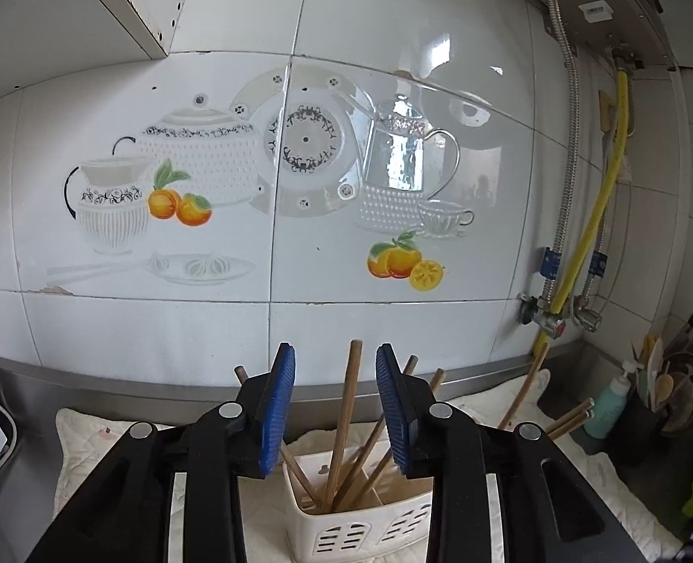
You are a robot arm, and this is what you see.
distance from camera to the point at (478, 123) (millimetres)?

approx. 303 millimetres

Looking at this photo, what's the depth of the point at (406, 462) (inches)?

approx. 2.8 inches

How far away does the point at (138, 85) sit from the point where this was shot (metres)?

approx. 0.192 metres

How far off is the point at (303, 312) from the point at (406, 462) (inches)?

approx. 10.1 inches

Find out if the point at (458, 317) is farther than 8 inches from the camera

yes

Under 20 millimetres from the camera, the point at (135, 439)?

no

